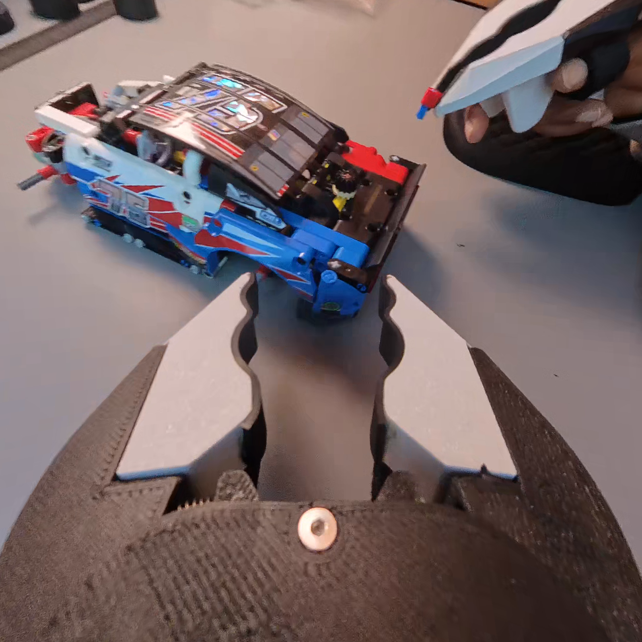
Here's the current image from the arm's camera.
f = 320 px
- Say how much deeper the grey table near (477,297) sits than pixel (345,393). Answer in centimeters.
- Roughly 4.3 cm.
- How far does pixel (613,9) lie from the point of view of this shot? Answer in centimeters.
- 15.3 cm or so.
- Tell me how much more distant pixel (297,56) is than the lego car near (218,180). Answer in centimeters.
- Pixel (297,56) is farther by 18.3 cm.
